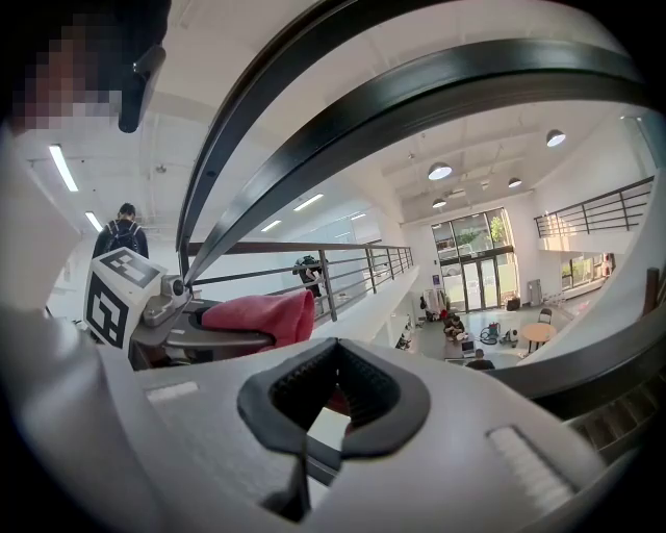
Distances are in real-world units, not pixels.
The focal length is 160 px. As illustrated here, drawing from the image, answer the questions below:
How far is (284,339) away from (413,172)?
5422mm

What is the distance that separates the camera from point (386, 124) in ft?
0.24

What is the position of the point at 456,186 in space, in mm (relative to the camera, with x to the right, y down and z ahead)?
(4432, -2880, 4750)

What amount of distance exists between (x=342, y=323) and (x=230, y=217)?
1.57m

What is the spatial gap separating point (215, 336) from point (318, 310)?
7.435 ft

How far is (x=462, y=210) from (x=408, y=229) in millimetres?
2427

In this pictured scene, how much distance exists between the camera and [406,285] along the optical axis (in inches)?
155.59

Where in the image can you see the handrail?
[416, 94]

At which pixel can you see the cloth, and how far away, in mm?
[266, 315], 146 mm

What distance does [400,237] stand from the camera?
593.6cm

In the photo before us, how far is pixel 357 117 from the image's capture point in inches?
2.86

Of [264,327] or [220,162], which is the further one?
[220,162]

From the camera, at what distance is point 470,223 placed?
5293 millimetres

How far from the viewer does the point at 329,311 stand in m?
1.60

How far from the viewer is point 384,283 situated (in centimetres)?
333.3

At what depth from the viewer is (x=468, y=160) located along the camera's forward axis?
11.627ft

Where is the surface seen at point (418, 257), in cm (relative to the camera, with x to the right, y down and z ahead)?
(353.1, -25.2, 645.9)

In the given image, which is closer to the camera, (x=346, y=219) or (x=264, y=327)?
(x=264, y=327)

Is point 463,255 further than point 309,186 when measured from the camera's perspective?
Yes
